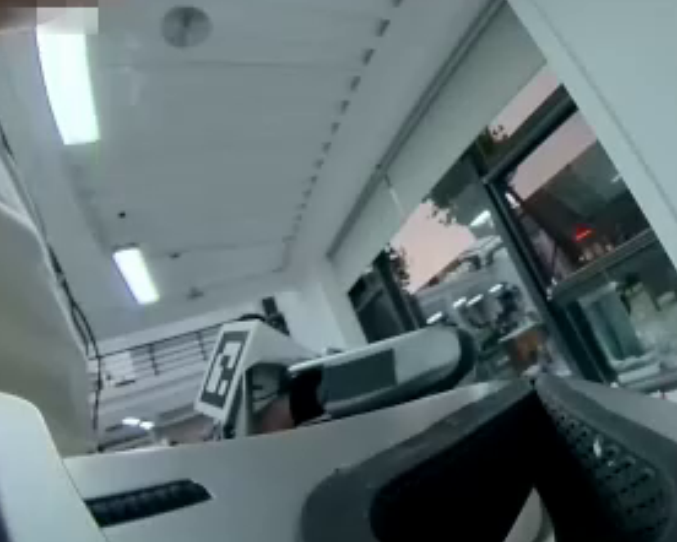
more distant: the spot at pixel (376, 374) or the spot at pixel (474, 1): the spot at pixel (474, 1)
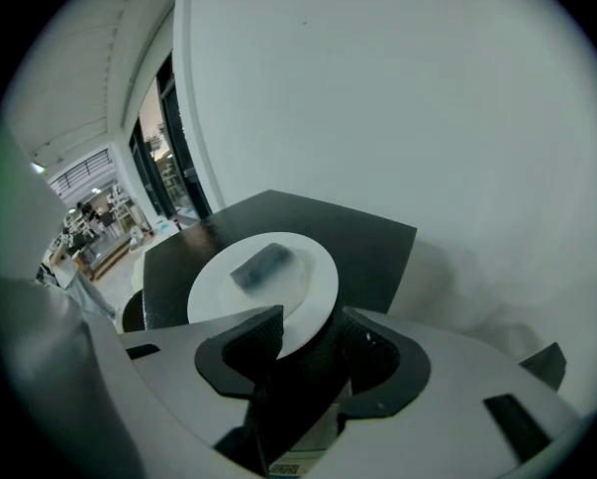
more distant: the spot at pixel (383, 193) or the spot at pixel (369, 313): the spot at pixel (383, 193)
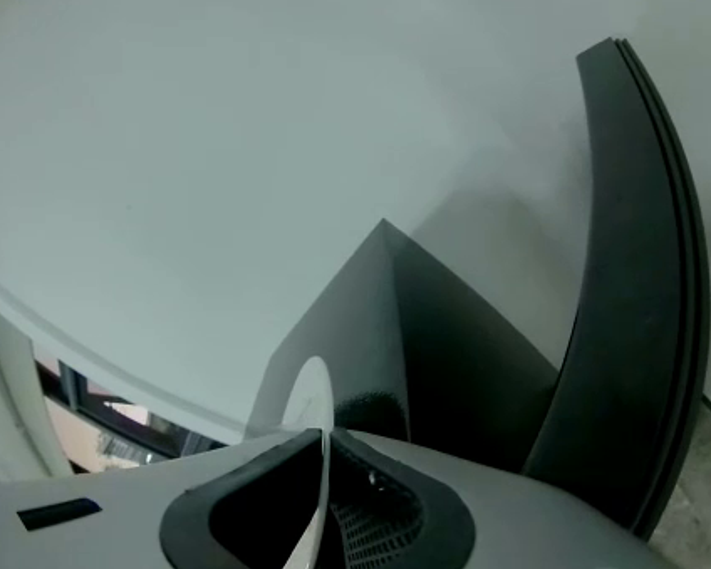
more distant: the spot at pixel (99, 296) or the spot at pixel (307, 120): the spot at pixel (99, 296)
